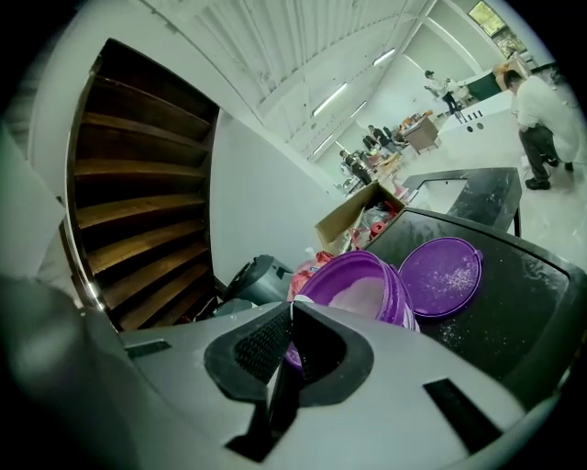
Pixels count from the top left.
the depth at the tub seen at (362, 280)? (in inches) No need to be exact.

8 inches.

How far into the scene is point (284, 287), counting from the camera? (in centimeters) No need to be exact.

108 centimeters.

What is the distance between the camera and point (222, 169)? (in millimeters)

1327 millimeters.

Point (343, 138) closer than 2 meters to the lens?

No.

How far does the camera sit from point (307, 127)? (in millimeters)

3163 millimeters.

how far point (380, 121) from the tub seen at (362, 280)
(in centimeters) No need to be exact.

563 centimeters.

